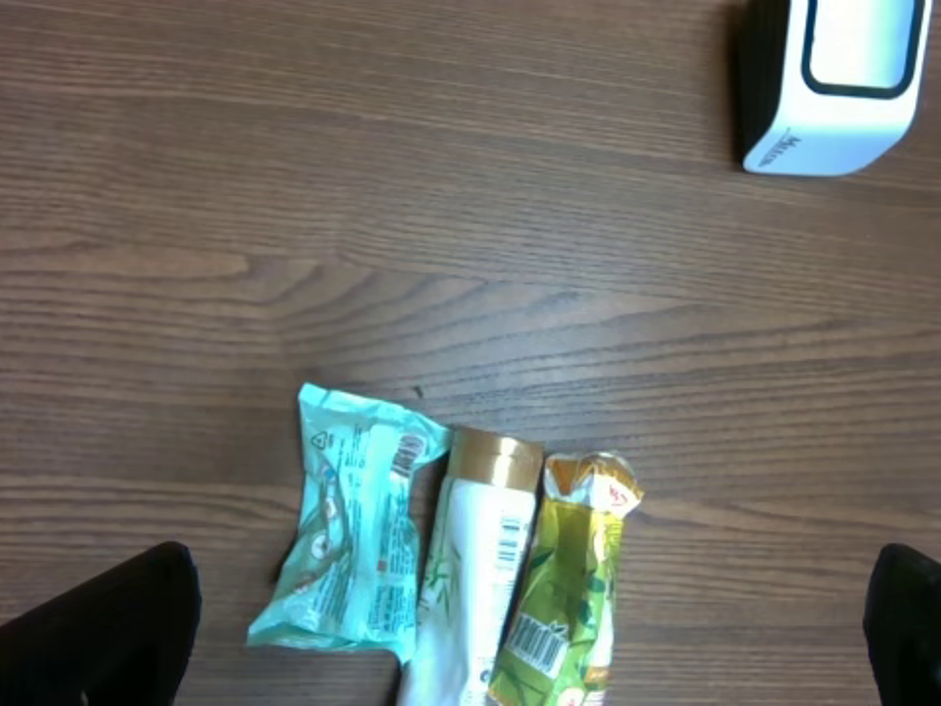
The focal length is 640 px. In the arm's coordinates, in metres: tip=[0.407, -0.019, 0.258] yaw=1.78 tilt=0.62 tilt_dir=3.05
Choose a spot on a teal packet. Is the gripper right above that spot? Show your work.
Teal packet: pixel (344, 601)
Going straight down, the gripper lands at: (422, 479)
Error right in the picture ≈ -0.036 m
Error up in the picture ≈ -0.056 m
Picture right, in the arm's axes = (cos(yaw), sin(yaw)) = (cos(1.78), sin(1.78)) = (-0.208, 0.978)
Picture up, in the arm's axes = (-sin(yaw), cos(yaw)) = (-0.978, -0.208)
Move = error right · picture right + error up · picture up = -0.036 · (-0.208, 0.978) + (-0.056) · (-0.978, -0.208) = (0.062, -0.024) m
Target = tip + move = (0.407, -0.019) + (0.062, -0.024) = (0.469, -0.043) m
Length of the move = √(0.062² + (-0.024)²) = 0.066 m
Lined up (within 0.02 m)? 0.066 ≥ 0.02, so no
